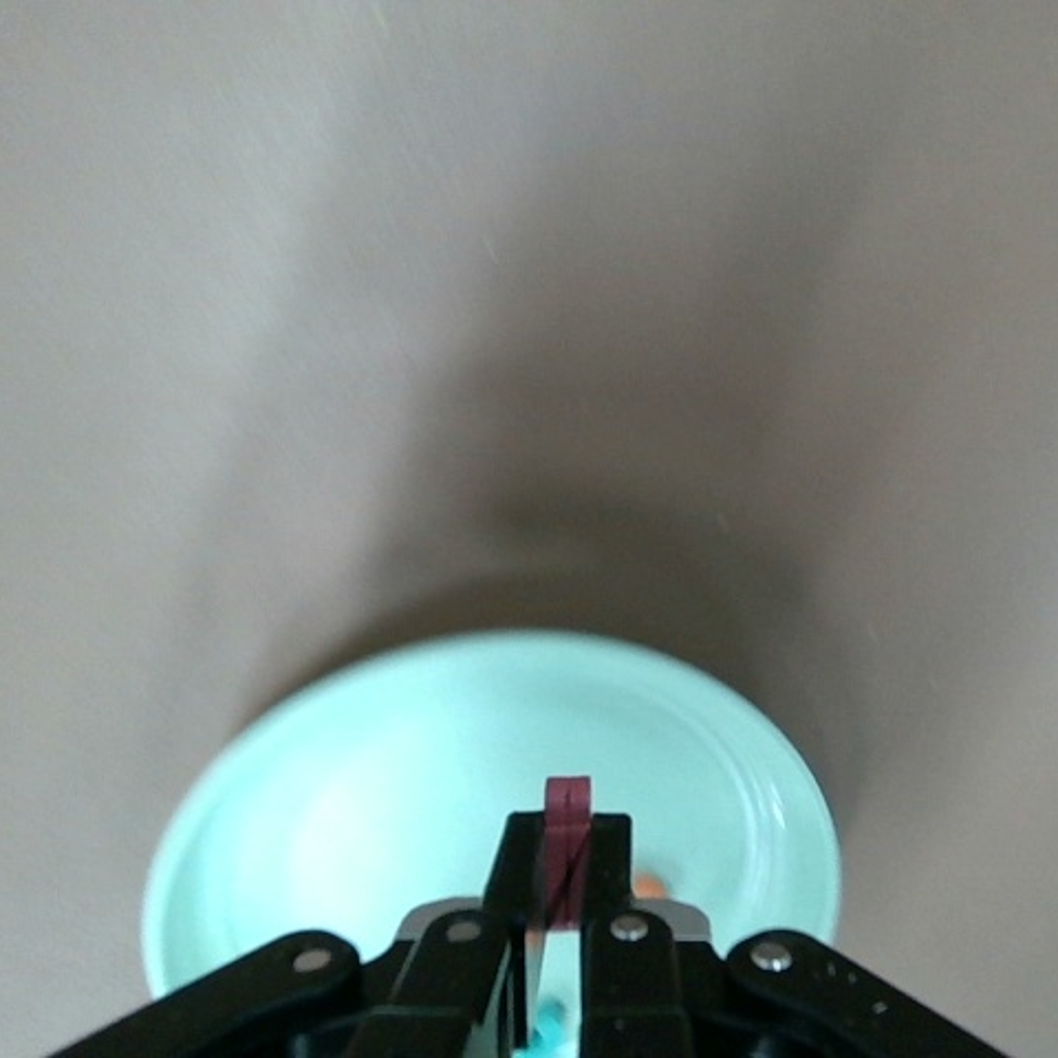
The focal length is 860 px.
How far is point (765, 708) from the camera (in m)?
0.263
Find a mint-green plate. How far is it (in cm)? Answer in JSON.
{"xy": [355, 810], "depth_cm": 24.5}
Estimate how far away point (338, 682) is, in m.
0.210
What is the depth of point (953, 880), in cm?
29.9
